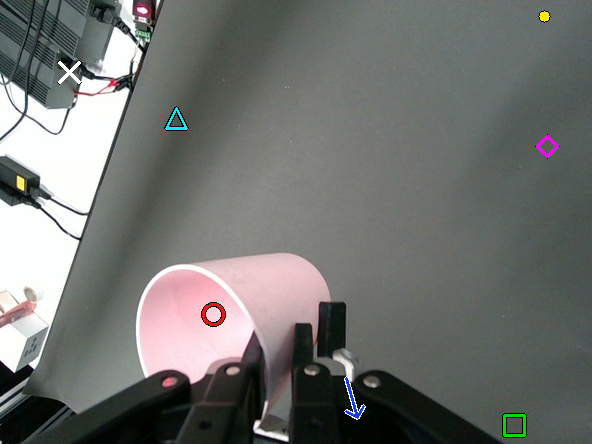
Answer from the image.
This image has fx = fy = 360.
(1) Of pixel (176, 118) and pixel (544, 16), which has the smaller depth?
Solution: Pixel (544, 16).
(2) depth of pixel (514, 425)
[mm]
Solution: 602 mm.
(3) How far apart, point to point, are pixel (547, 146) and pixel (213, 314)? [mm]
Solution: 484 mm.
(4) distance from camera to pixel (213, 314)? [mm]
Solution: 202 mm.
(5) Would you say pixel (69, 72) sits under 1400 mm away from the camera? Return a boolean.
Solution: True
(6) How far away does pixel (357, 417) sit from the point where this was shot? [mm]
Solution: 106 mm.
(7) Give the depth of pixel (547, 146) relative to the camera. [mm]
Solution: 467 mm.
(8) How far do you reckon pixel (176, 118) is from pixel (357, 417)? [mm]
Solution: 615 mm.
